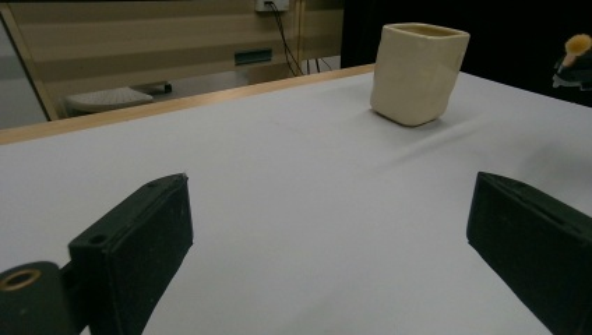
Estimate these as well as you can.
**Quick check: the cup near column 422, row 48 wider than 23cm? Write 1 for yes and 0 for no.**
0

